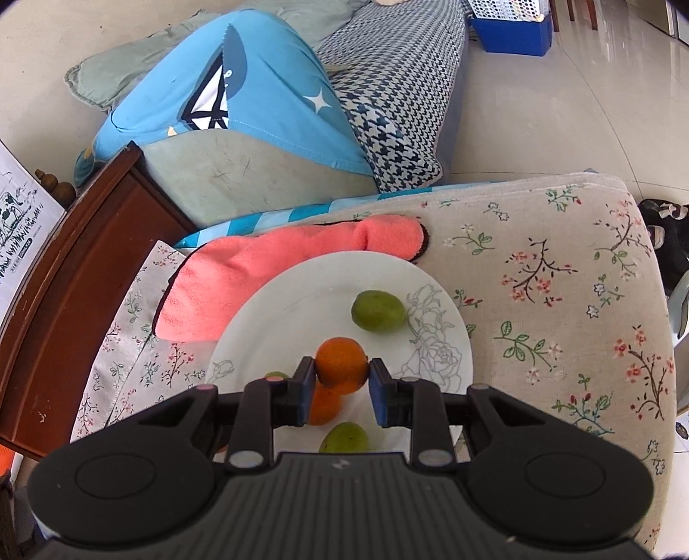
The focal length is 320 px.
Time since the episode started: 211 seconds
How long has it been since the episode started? 211 seconds
the depth at the green fruit located at [378, 312]? About 20.0 centimeters.
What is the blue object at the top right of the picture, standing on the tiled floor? It is a blue plastic bin or basket with a white perforated part on top.
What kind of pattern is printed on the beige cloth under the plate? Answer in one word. Floral
Need depth of pixel [496, 221] from the camera. About 23.2 centimeters.
Guess how far the pink towel located at [258, 276] is from the lens. About 28.9 centimeters.
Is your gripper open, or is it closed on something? Closed on something
